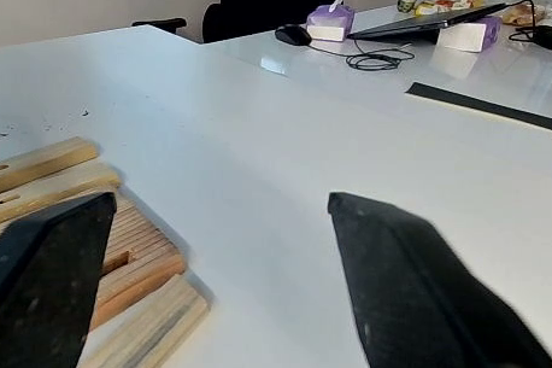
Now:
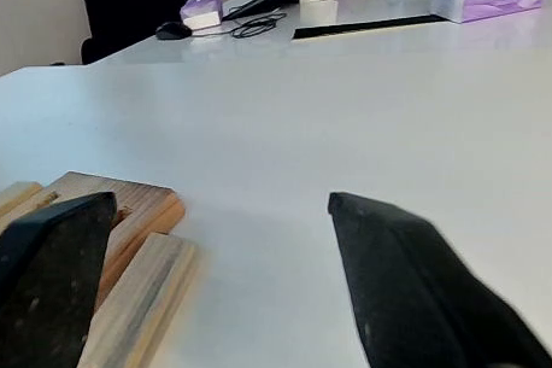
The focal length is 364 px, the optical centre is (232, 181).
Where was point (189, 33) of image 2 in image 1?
[308, 42]
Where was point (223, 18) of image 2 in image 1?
[348, 36]
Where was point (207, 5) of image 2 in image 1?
[337, 19]
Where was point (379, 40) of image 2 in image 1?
[495, 132]
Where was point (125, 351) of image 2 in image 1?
out of view
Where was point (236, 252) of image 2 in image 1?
[242, 330]
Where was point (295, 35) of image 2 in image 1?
[411, 89]
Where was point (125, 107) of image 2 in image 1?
[216, 111]
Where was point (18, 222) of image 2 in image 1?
on the gripper
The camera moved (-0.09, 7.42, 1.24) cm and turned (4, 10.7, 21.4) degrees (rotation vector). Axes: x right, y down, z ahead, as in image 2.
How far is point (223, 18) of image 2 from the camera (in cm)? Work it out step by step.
In image 1: (348, 36)
Lens distortion: small
Corrected for the turn = (348, 36) rotated by (-4, -10.7, -21.4) degrees = (224, 49)
Parallax in y = 49 - 18 = 31 px
Pixels from centre = 49 - 181 = -132 px
Depth = (focal length * move down - pixels from centre * move ahead) / parallax = (364 * 7.42 - (-132) * 1.24) / 31 = (2700.88 - (-163.68)) / 31 = 2864.56 / 31 = 92.4 cm
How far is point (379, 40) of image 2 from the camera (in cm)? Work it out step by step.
In image 1: (495, 132)
Lens distortion: small
Corrected for the turn = (495, 132) rotated by (-4, -10.7, -21.4) degrees = (375, 90)
Parallax in y = 90 - 40 = 50 px
Pixels from centre = 90 - 181 = -91 px
Depth = (focal length * move down - pixels from centre * move ahead) / parallax = (364 * 7.42 - (-91) * 1.24) / 50 = (2700.88 - (-112.84)) / 50 = 2813.72 / 50 = 56.3 cm
